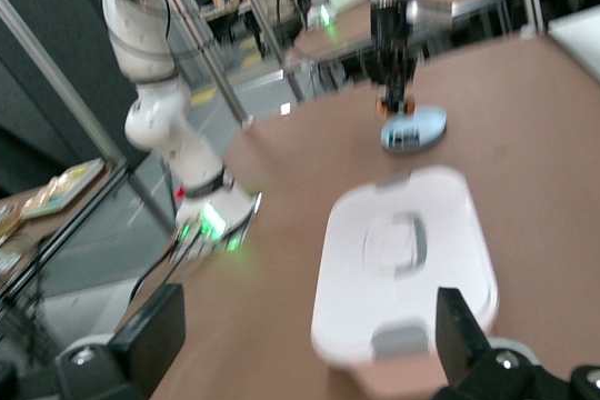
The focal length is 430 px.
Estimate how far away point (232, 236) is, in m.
1.081
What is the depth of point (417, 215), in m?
0.631
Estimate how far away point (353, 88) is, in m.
1.632
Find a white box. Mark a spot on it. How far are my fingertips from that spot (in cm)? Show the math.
Where the fingertips would meet: pixel (314, 296), depth ~ 16.4 cm
White box: pixel (402, 237), depth ~ 60.5 cm
Ahead = object depth - fingertip depth = 60.5 - 16.4 = 44.1 cm
Right of the fingertips ~ 9.5 cm
Down from the fingertips ~ 7.8 cm
Total distance = sqrt(ahead**2 + right**2 + down**2) = sqrt(44.1**2 + 9.5**2 + 7.8**2) = 45.8 cm
